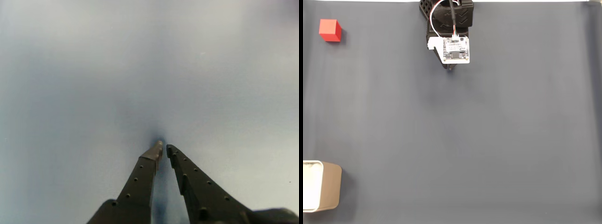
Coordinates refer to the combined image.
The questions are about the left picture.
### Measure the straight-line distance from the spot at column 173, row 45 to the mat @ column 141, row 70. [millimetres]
48 millimetres.

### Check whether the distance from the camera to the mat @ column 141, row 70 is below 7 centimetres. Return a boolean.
False

